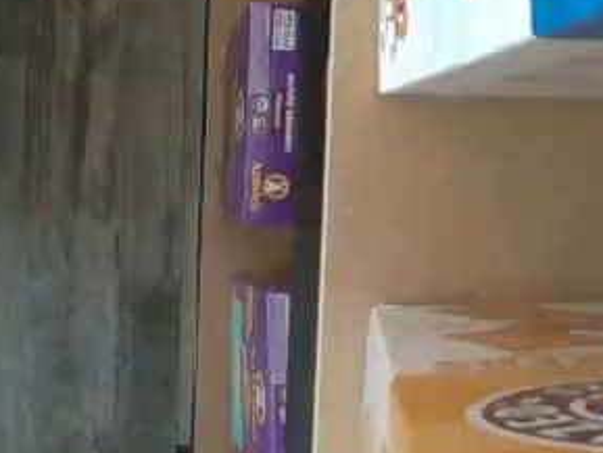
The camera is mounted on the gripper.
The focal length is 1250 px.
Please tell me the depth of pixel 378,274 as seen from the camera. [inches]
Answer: about 13.2 in
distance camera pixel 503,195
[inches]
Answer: about 13.3 in
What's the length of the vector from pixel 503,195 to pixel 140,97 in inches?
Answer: about 29.1 in
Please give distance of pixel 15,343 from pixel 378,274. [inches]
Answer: about 29.4 in
